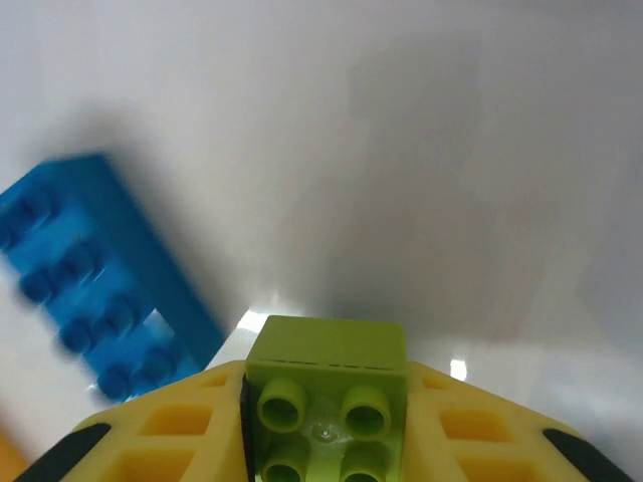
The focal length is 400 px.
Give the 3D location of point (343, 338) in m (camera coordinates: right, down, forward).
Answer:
(0.005, 0.021, 0.083)

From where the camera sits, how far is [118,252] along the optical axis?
9.6 cm

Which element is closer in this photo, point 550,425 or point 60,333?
point 550,425

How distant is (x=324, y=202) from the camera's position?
0.10 meters

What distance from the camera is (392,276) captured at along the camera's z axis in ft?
0.34

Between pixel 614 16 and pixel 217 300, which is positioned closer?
pixel 614 16

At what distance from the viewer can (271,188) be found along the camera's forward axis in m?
0.10

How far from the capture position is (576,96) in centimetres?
8.1

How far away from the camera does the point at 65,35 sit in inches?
3.84

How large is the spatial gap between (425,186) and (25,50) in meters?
0.11

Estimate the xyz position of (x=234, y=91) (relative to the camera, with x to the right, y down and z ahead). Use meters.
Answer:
(-0.020, -0.036, 0.094)

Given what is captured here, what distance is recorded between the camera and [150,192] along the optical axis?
0.11 meters

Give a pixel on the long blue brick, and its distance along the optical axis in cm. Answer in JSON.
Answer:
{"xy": [91, 271], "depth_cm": 9.4}

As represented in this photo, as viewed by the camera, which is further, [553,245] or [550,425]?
[553,245]

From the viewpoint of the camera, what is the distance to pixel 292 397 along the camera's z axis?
0.241 feet

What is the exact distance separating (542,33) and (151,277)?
105 millimetres

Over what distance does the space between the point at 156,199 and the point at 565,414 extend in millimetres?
126

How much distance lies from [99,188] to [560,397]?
13.2cm
